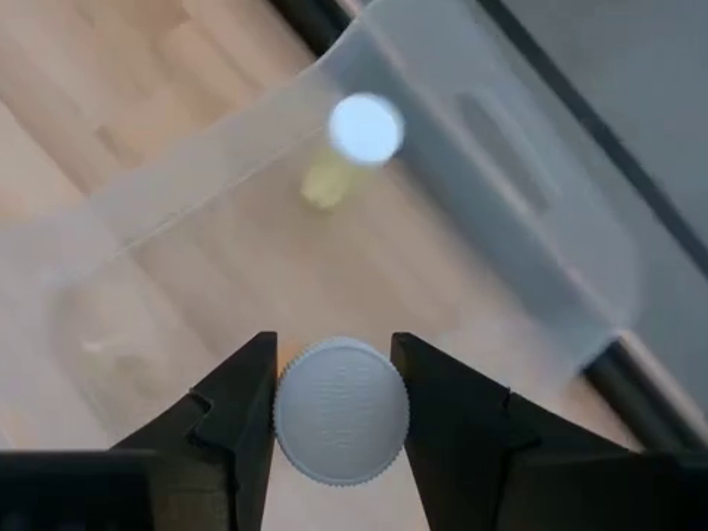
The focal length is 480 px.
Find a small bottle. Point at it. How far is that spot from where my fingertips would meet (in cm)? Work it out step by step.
Where the fingertips would meet: at (341, 349), depth ≈ 10.9 cm
Small bottle: at (365, 123), depth ≈ 17.0 cm
Ahead = object depth - fingertip depth = 17.0 - 10.9 = 6.1 cm
Right of the fingertips ≈ 1.4 cm
Down from the fingertips ≈ -7.0 cm
Straight-line distance = sqrt(ahead^2 + right^2 + down^2) = sqrt(6.1^2 + 1.4^2 + (-7.0)^2) = 9.4 cm
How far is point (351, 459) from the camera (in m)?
0.091
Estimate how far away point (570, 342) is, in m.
0.241
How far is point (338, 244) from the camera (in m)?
0.229
